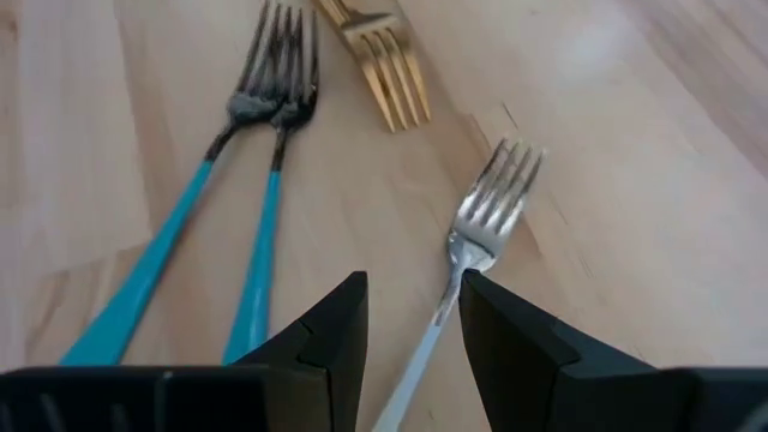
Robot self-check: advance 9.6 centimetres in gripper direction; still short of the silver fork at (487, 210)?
no

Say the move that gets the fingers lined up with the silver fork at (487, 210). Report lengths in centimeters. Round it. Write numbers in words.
three centimetres to the right and zero centimetres up

